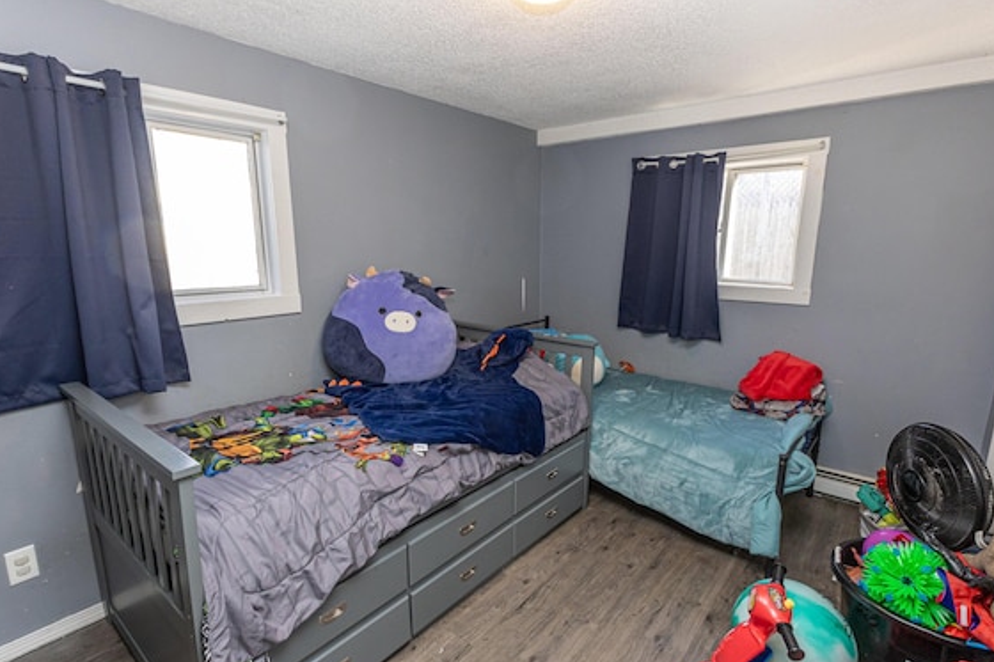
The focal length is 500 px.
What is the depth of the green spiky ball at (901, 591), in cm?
135.4
